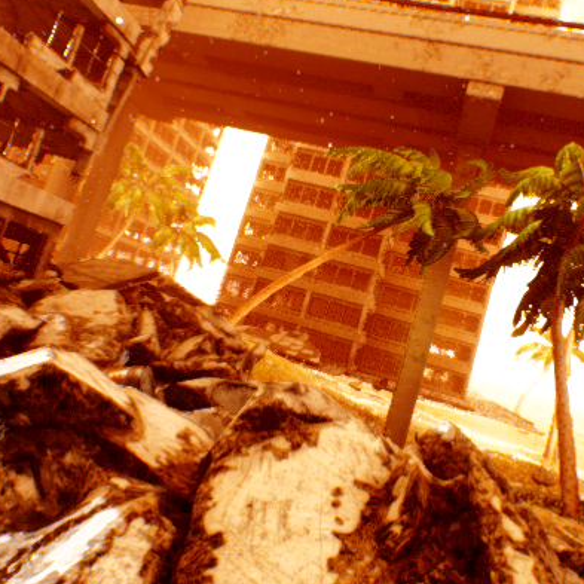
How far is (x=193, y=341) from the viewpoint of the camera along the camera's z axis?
1027 centimetres

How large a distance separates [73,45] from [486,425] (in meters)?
30.3

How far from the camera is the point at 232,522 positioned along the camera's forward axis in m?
3.88

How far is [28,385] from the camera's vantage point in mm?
4150

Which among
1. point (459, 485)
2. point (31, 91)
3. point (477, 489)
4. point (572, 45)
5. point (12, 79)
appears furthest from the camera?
point (572, 45)

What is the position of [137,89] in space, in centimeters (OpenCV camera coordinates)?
(-1066, -1423, 3411)

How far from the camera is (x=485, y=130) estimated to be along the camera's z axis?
2289 cm

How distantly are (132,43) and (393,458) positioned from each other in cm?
1533

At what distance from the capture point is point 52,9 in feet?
49.1

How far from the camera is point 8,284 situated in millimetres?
12216

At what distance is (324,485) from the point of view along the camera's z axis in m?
4.16

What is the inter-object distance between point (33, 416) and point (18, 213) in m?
10.9

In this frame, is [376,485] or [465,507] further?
[376,485]

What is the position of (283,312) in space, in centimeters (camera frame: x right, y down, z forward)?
(-56, 167, 4001)

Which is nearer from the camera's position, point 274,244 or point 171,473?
point 171,473

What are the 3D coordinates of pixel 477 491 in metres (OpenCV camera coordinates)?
(1.48, 1.57, 3.69)

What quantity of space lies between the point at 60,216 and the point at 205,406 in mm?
9274

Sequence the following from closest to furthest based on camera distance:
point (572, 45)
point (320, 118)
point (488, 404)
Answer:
point (572, 45), point (320, 118), point (488, 404)

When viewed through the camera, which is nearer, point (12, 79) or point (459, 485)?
point (459, 485)

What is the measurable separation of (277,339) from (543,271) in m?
22.9

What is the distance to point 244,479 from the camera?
4.25m

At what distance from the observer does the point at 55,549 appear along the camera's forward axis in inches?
139

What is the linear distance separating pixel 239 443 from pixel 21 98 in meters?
14.3
